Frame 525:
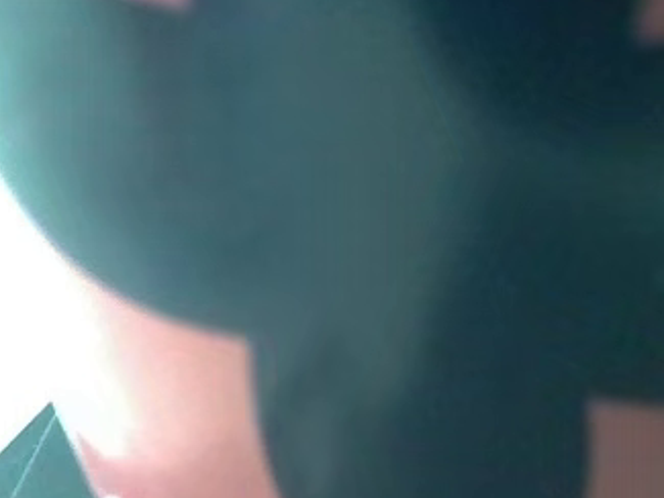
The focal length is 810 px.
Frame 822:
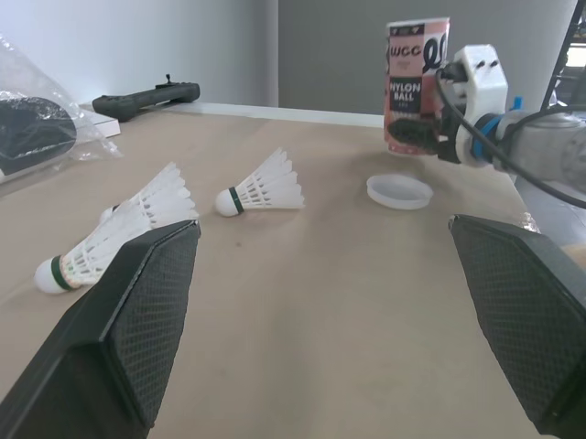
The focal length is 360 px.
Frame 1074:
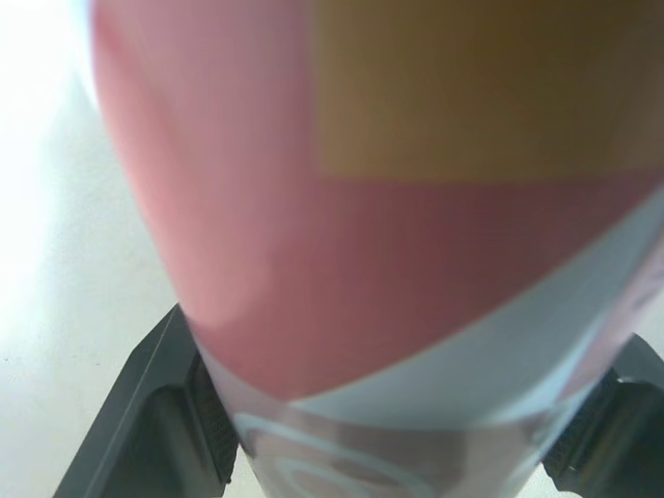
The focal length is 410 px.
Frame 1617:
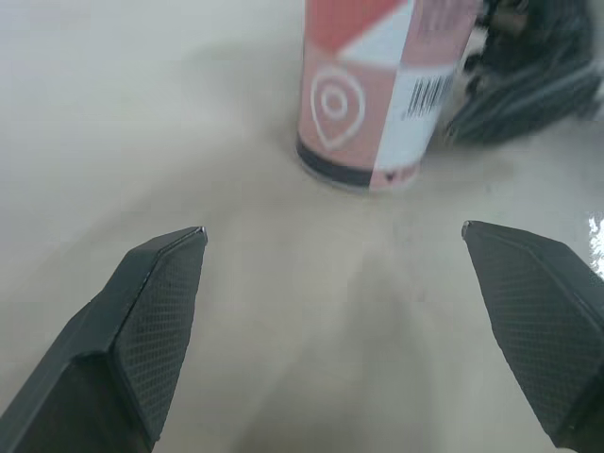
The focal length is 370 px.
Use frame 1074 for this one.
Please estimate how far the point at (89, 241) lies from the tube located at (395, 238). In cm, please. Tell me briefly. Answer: Looks like 11.9 cm.
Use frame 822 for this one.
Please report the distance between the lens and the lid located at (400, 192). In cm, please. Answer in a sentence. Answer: The camera is 37.2 cm from the lid located at (400, 192).
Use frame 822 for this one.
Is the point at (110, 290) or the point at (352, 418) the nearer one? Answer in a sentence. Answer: The point at (110, 290) is closest.
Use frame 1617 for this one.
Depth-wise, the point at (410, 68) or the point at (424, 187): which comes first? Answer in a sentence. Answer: Pretty sure it's the point at (410, 68).
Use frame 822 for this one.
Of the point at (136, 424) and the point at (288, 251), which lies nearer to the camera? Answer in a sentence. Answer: The point at (136, 424) is closest.
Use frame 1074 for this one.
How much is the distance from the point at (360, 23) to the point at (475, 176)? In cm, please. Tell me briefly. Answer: Straight line: 2.0 cm.
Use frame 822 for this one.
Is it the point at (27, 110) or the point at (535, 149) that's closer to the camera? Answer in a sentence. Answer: The point at (535, 149) is nearer.
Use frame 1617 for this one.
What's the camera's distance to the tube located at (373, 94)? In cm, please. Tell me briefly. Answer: About 14.0 cm from the camera.
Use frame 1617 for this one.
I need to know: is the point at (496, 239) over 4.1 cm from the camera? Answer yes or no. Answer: Yes.
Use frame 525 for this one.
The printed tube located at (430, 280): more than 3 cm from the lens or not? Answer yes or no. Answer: Yes.
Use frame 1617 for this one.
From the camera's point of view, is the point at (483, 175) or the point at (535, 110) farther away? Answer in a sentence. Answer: The point at (483, 175) is deeper.
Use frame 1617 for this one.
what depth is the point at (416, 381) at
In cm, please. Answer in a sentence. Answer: It's 11.3 cm away.
